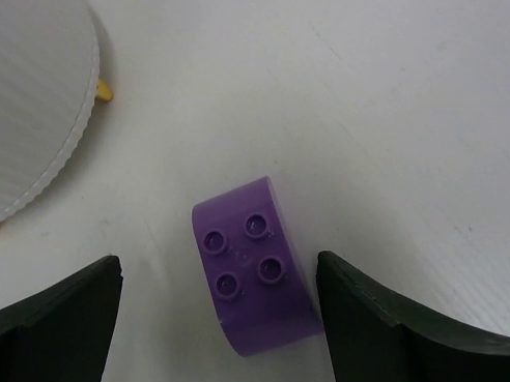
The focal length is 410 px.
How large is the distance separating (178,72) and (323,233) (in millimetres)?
104

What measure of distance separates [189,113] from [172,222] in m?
0.051

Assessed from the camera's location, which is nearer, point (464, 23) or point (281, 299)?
point (281, 299)

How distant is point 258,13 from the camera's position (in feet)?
0.637

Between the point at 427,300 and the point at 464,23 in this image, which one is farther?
the point at 464,23

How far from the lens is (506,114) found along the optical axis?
154 millimetres

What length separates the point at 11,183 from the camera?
0.519ft

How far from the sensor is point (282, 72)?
0.182 m

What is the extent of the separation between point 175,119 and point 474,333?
149mm

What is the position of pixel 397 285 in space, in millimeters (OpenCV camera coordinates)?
(50, 33, 145)

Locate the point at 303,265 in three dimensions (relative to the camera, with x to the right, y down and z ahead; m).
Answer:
(0.018, 0.028, 0.155)

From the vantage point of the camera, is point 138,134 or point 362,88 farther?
point 138,134

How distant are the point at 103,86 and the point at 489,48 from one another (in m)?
0.164

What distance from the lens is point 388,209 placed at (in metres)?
0.154

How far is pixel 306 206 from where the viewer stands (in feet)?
0.531

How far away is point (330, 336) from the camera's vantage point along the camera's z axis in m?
0.130

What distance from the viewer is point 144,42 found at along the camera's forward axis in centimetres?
20.7
